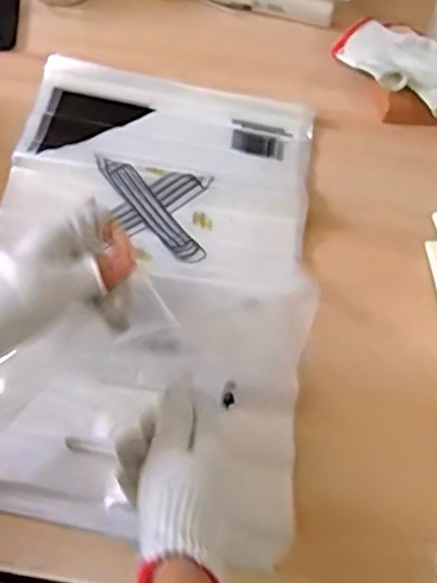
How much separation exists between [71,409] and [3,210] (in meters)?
0.210

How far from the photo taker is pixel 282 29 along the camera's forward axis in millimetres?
866

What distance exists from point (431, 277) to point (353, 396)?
0.143m

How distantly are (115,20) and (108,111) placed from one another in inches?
6.13

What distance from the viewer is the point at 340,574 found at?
0.586 metres

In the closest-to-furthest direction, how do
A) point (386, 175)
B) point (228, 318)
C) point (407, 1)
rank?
point (228, 318)
point (386, 175)
point (407, 1)

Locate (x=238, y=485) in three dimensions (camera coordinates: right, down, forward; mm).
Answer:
(12, 140, 587)

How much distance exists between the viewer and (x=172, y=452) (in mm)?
493

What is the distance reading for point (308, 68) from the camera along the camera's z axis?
846 millimetres

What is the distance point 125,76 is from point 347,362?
0.376 metres

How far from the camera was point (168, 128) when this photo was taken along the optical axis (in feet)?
2.488

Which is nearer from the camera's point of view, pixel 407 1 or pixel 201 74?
pixel 201 74

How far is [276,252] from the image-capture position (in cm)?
70.1

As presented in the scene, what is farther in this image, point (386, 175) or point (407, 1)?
point (407, 1)

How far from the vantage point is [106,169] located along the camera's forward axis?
706 millimetres

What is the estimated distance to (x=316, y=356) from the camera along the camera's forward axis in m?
0.669

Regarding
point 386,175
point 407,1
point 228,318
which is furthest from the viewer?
point 407,1

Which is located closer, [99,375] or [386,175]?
[99,375]

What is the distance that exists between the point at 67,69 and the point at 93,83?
33 mm

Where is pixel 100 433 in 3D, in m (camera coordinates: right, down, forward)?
(-0.093, 0.107, 0.593)

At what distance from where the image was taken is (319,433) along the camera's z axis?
63.9cm

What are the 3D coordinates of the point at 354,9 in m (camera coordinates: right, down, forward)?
(0.173, -0.357, 0.911)

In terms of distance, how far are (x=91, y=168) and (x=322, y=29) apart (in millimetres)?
357
